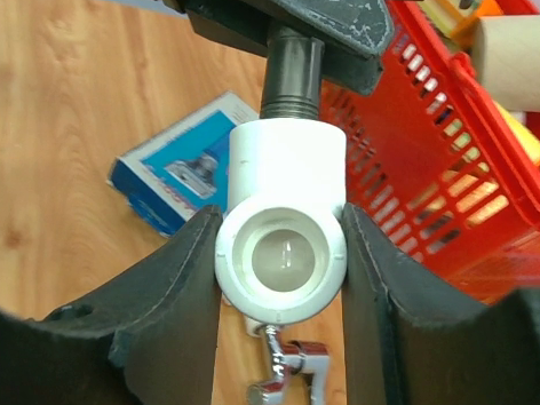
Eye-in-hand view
Horizontally in the image, the blue-and-white box near (168, 176) is, relative to the white elbow fitting, to the left.
Distance to the camera of the white elbow fitting, compared with the blue-and-white box near (168, 176): closer.
Vertical direction of the white elbow fitting from the blue-and-white box near (168, 176) in the frame: down
